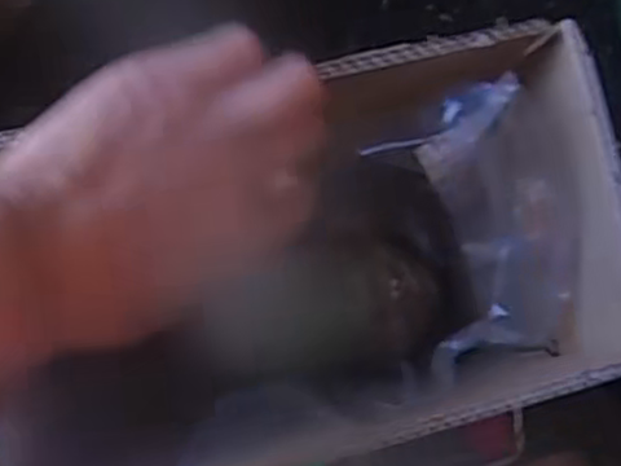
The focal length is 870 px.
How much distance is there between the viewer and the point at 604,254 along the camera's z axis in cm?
36.7

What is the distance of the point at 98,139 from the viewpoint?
258 mm

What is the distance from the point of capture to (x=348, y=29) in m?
0.732

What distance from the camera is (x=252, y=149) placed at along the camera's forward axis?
0.920ft

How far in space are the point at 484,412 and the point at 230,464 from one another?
9.8 cm

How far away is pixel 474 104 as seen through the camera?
35.1 cm

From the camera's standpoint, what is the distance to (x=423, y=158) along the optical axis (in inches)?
13.89

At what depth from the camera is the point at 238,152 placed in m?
0.277

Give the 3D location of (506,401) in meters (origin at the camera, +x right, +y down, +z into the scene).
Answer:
(0.074, 0.065, 0.334)

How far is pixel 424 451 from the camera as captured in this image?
0.677m

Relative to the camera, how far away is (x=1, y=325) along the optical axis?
0.220 meters

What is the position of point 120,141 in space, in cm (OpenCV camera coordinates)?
(-5.7, -2.7, 25.7)

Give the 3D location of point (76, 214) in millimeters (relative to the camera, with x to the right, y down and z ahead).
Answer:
(-67, -5, 243)

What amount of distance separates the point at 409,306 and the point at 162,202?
0.245m
